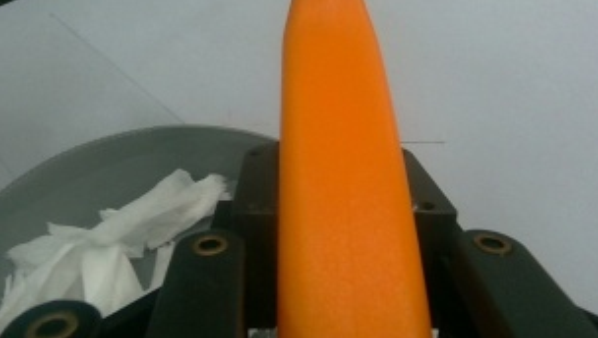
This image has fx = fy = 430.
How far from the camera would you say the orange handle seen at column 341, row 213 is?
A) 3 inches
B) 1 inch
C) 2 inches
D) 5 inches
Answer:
A)
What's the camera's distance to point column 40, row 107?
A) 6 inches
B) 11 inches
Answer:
B)
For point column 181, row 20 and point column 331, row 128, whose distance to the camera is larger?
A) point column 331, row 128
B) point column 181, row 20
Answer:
B)
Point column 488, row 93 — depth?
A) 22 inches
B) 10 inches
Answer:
B)
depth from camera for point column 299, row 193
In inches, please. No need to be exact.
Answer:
3 inches
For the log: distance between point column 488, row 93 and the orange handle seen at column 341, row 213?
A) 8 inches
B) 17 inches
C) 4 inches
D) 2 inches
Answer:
A)
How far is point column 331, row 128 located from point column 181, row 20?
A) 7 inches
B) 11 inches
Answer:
B)
